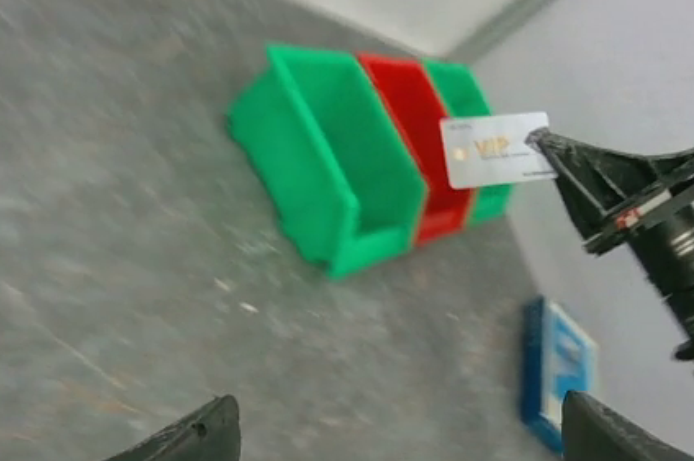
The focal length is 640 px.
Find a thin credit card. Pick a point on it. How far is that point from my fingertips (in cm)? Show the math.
Where the fingertips would meet: at (398, 412), depth ≈ 14.9 cm
Thin credit card: at (486, 152), depth ≈ 53.8 cm
Ahead = object depth − fingertip depth = 53.8 − 14.9 = 38.9 cm
Right of the fingertips ≈ 6.9 cm
Down from the fingertips ≈ -16.6 cm
Distance = √(ahead² + right² + down²) = √(38.9² + 6.9² + (-16.6)²) = 42.9 cm
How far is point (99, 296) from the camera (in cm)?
39.6
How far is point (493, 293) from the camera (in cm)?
77.7
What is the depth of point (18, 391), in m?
0.341
